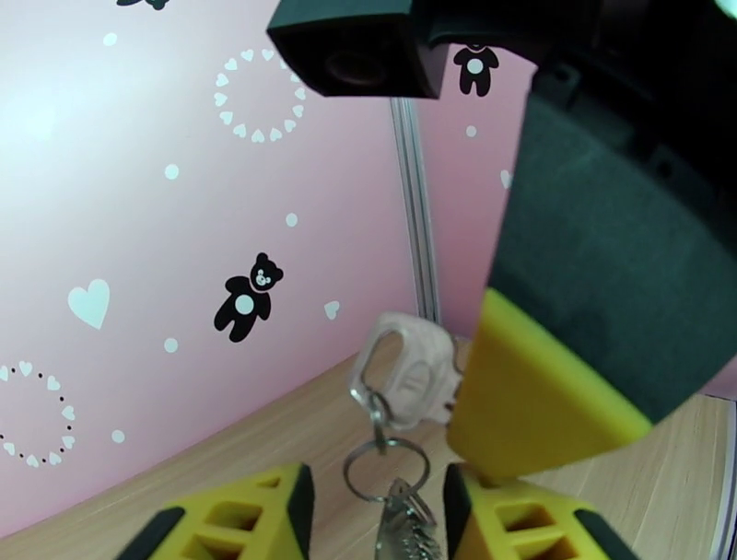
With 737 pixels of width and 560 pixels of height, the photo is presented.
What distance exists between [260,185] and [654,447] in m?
0.703

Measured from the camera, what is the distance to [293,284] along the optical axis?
2.171 feet

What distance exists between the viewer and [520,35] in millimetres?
74

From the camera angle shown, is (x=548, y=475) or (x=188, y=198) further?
(x=188, y=198)

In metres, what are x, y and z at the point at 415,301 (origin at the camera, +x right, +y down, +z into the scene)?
(0.091, 0.029, 0.892)

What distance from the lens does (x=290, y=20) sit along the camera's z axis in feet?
0.256

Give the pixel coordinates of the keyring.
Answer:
[405,369]

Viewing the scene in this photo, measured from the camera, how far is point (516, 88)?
1.918ft

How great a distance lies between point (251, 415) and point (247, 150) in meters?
0.435

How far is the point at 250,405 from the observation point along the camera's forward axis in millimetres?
620

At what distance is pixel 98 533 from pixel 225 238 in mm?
505

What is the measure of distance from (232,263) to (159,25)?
0.422 metres

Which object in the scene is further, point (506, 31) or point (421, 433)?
point (421, 433)

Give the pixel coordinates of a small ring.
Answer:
[387,461]

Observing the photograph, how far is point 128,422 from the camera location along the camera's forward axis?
0.467 meters

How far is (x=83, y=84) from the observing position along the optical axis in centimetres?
35.1

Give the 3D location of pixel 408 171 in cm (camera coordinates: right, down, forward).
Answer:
(6.9, -24.9, 79.9)

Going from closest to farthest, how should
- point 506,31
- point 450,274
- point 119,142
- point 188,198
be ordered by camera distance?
point 506,31, point 119,142, point 188,198, point 450,274

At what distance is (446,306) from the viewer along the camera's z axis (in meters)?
0.878
